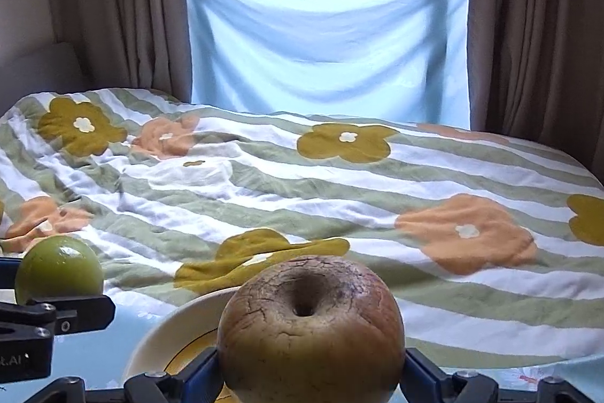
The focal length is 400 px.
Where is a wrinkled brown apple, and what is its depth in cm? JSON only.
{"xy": [310, 337], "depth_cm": 11.1}
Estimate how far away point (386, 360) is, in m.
0.114
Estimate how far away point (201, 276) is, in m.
0.689
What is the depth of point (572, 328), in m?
0.521
